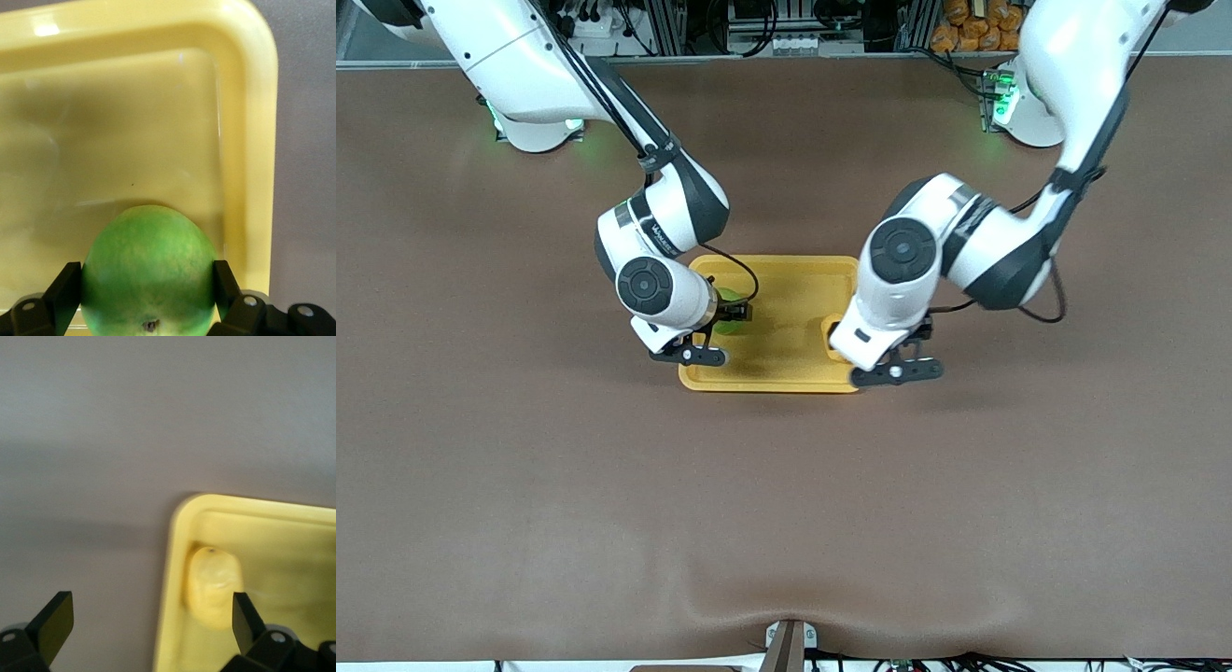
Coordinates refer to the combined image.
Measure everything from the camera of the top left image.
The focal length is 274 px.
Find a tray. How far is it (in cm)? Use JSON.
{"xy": [249, 141], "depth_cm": 12.9}
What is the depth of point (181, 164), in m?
0.164
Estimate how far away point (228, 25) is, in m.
0.110
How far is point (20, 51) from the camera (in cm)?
13.1
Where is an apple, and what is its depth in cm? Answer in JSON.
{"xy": [149, 268], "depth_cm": 13.1}
